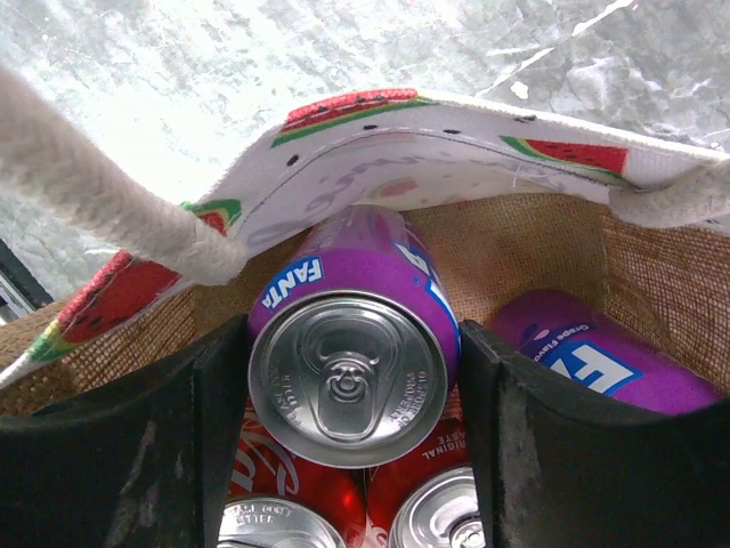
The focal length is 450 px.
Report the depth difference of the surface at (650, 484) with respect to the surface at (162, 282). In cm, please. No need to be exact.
roughly -5 cm

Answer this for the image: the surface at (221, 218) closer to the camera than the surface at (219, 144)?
yes

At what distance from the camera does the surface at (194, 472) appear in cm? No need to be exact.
roughly 10 cm

